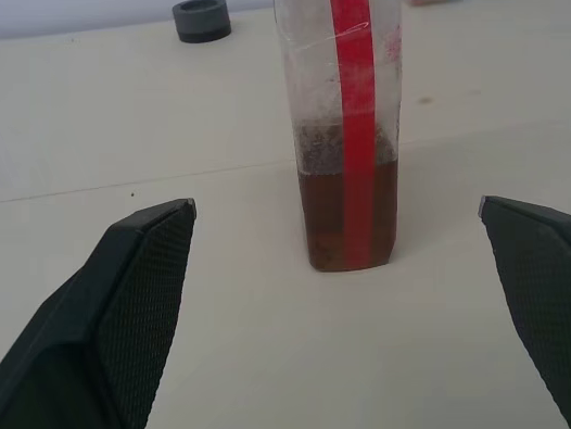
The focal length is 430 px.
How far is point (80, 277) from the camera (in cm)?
6.5
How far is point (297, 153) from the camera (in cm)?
17.6
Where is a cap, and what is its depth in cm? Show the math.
Location: (202, 19)
Endpoints: (176, 25), (228, 15)
Apparent span = √((228 - 176)² + (25 - 15)²) = 53 px
True span ≈ 6.2 cm
Distance from the camera = focal length · true span / apparent span = 430 · 6.2 / 53 = 50.3 cm
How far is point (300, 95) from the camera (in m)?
0.160
